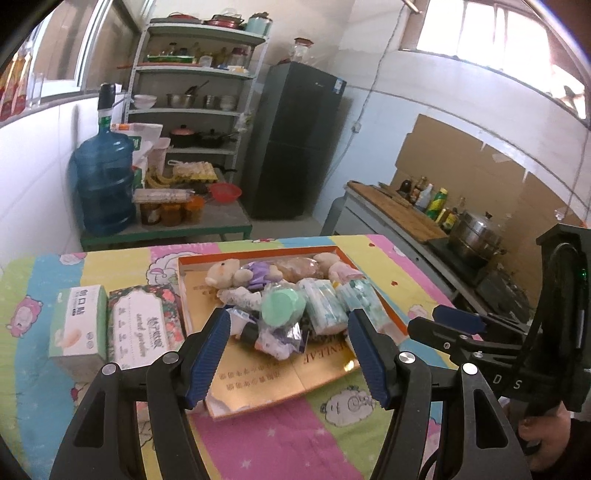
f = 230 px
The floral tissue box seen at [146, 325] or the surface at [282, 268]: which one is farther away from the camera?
surface at [282, 268]
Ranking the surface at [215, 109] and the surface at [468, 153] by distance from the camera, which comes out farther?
surface at [215, 109]
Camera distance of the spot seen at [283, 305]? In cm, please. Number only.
24.4
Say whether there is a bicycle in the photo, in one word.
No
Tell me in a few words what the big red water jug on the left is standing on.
The jug is blue; it's on a low table.
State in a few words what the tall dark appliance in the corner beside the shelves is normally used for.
Keeping food cold
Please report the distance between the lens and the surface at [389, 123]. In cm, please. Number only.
151.2
